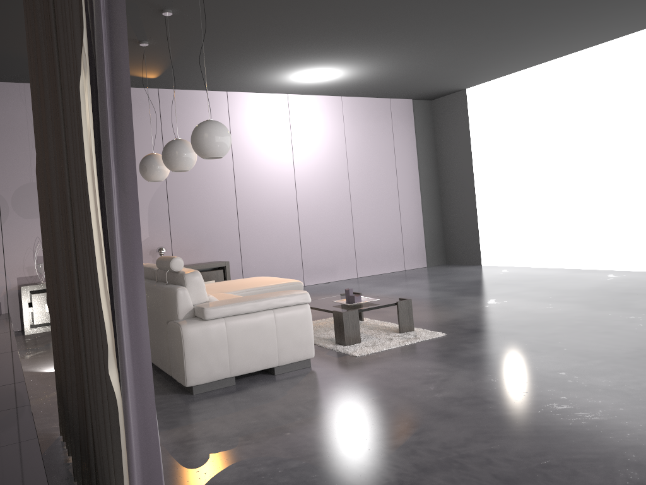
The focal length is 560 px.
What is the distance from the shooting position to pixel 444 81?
8797 mm

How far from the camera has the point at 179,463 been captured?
8.19 feet

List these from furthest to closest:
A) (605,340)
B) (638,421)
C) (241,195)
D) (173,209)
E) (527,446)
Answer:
1. (241,195)
2. (173,209)
3. (605,340)
4. (638,421)
5. (527,446)

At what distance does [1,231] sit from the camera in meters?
6.67

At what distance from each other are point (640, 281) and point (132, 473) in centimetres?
622

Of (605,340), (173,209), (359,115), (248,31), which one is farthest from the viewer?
(359,115)

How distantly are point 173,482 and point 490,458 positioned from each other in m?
1.31

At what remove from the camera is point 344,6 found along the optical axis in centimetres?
527

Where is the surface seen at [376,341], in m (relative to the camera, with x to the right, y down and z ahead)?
(0.42, 1.01, 4.45)

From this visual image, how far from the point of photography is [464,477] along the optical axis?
213cm

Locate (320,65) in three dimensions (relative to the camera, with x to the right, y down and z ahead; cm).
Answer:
(-4, -193, 722)

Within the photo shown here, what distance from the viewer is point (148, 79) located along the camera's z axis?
7167mm

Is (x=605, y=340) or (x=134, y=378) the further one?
(x=605, y=340)

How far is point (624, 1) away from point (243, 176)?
206 inches

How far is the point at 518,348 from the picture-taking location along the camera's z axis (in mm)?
3939

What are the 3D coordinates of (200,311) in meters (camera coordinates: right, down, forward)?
(-0.78, 0.61, 3.57)

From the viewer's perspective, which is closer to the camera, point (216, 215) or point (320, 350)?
point (320, 350)

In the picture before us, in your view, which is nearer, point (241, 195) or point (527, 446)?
point (527, 446)

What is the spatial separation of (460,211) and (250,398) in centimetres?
716

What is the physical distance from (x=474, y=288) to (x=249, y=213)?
3.40 metres

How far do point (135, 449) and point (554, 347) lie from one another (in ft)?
9.93

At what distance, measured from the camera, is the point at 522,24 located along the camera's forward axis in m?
6.27

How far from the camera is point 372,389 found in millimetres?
3306
